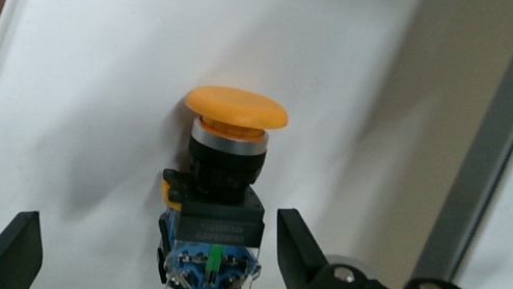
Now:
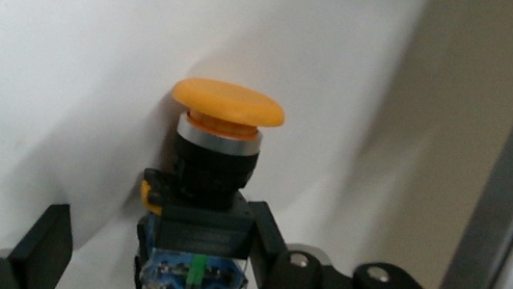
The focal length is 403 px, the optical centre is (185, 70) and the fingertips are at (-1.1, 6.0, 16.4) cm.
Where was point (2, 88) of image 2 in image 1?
[26, 95]
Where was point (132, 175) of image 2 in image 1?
[151, 174]
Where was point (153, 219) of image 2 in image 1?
[174, 214]
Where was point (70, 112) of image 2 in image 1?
[86, 116]
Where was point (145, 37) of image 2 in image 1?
[154, 49]
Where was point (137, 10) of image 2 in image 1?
[146, 25]
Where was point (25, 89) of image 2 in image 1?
[46, 96]
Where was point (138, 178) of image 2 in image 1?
[158, 177]
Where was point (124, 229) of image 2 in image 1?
[146, 222]
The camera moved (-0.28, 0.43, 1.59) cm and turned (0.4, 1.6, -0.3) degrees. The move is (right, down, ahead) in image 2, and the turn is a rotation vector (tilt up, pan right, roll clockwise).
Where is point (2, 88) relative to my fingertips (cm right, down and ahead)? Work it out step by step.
Same point in image 1: (26, 95)
Lens distortion: small
With the camera's turn undone = (26, 95) rotated by (-0.4, -1.6, 0.3) degrees = (13, 97)
Disparity in x = 13 − 2 = 11 px
Pixels from centre = 13 − 185 = -172 px
Depth = (focal length × move right − pixels from centre × move ahead) / disparity = (403 × (-0.28) − (-172) × 1.59) / 11 = (-112.84 − (-273.48)) / 11 = 160.64 / 11 = 14.6 cm
Right of the camera = (x − centre x) × depth / focal length = (2 − 185) × 14.6 / 403 = -6.6 cm
Down from the camera = (y − centre y) × depth / focal length = (88 − 70) × 14.6 / 403 = 0.7 cm
Offset = (right, down, depth) − fingertips = (-6.6, 0.7, 14.6) − (-1.1, 6.0, 16.4) = (-5.5, -5.3, -1.8) cm
Between the fingers? no
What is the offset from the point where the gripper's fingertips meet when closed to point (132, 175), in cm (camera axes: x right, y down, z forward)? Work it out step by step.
Same point in image 1: (151, 174)
Lens distortion: small
With the camera's turn undone = (151, 174) rotated by (-0.4, -1.6, 0.3) degrees = (139, 177)
Disparity in x = 139 − 132 = 7 px, too small to triangulate
Depth by eye ≈ 15.8 cm
Right of the camera = (x − centre x) × depth / focal length = (132 − 185) × 15.8 / 403 = -2.1 cm
Down from the camera = (y − centre y) × depth / focal length = (175 − 70) × 15.8 / 403 = 4.1 cm
Offset = (right, down, depth) − fingertips = (-2.1, 4.1, 15.8) − (-1.1, 6.0, 16.4) = (-1.0, -1.9, -0.6) cm
Between the fingers? no
